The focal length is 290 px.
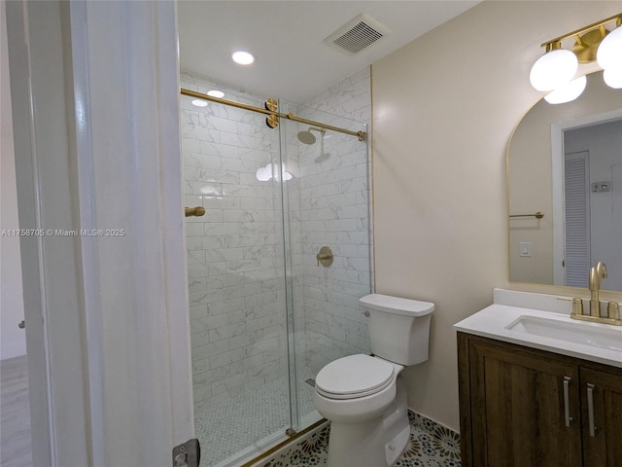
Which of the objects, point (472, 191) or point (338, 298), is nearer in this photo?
point (472, 191)

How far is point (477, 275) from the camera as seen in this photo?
169cm

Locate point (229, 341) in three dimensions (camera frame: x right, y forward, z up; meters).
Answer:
(-0.64, 2.32, -0.85)

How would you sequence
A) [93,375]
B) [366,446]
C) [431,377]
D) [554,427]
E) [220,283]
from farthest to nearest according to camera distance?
[220,283] > [431,377] > [366,446] > [554,427] > [93,375]

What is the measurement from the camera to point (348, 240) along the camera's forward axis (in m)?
2.35

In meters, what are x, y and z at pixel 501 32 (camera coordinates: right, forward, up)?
(1.03, 1.57, 1.08)

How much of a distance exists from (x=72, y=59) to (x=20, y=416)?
2.48 metres

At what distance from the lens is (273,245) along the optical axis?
2.29 m

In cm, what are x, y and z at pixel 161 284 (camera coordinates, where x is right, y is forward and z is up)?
(-20, 39, -7)

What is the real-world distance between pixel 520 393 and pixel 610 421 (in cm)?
25

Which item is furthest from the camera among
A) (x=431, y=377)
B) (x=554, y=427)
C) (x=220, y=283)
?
(x=220, y=283)

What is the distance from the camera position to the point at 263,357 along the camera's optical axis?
7.52ft

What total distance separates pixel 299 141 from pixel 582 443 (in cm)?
214

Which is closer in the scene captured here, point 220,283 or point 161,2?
point 161,2

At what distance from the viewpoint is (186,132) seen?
84.0 inches

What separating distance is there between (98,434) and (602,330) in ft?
5.52

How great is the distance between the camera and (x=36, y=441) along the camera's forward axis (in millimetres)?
400

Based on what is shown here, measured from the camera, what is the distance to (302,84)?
2.46 metres

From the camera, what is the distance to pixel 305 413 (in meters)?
1.97

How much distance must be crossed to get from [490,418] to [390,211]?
1.30 metres

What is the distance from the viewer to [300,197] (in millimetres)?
2301

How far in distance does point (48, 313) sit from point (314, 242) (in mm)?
2051

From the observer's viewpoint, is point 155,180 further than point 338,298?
No
